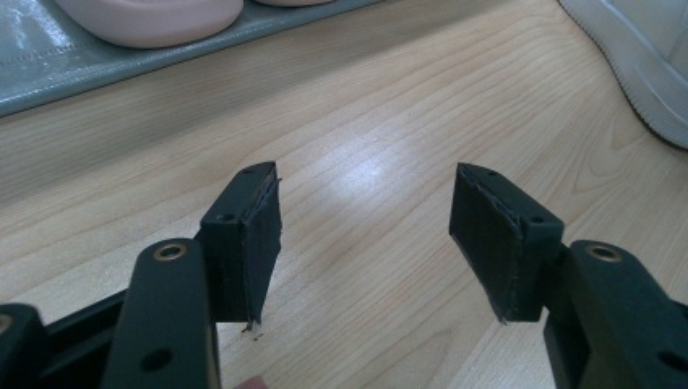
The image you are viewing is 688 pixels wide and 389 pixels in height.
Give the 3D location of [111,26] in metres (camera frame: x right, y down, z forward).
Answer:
(-0.112, -0.081, 0.167)

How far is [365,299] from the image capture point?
0.531 ft

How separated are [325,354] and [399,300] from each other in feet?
0.140

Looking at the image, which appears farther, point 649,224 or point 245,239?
point 649,224

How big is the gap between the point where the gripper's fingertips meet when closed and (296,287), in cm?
7.2

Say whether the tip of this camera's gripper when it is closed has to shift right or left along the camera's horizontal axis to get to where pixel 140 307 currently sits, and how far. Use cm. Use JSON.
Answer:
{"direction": "left", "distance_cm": 4.0}

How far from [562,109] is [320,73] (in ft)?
0.630

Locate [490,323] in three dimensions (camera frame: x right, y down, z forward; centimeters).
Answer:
(7.2, 6.3, 17.2)

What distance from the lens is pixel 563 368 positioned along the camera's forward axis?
67 millimetres

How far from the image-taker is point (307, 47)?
231mm

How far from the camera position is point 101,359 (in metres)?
0.065

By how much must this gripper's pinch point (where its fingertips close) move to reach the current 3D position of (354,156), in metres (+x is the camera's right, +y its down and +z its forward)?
(0.001, -0.017, 0.091)

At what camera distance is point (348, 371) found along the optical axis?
145mm

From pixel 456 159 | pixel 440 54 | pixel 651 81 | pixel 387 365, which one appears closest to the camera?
pixel 387 365

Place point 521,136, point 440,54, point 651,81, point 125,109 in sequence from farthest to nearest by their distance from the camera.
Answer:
point 651,81, point 440,54, point 521,136, point 125,109

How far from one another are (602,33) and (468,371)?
348 mm

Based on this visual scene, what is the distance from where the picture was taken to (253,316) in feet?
0.282

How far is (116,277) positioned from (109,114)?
8.3 centimetres

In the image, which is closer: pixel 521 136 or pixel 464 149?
pixel 464 149

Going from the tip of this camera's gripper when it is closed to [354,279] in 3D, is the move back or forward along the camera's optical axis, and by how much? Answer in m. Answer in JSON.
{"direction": "forward", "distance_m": 0.057}

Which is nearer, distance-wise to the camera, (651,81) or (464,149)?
(464,149)

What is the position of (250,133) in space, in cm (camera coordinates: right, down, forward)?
(-5.0, -3.3, 18.8)

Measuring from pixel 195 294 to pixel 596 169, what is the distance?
280 millimetres

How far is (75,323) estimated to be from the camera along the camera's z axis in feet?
0.216

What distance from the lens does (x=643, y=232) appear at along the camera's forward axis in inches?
9.10

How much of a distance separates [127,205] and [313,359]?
10.5cm

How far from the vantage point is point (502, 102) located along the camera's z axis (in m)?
0.257
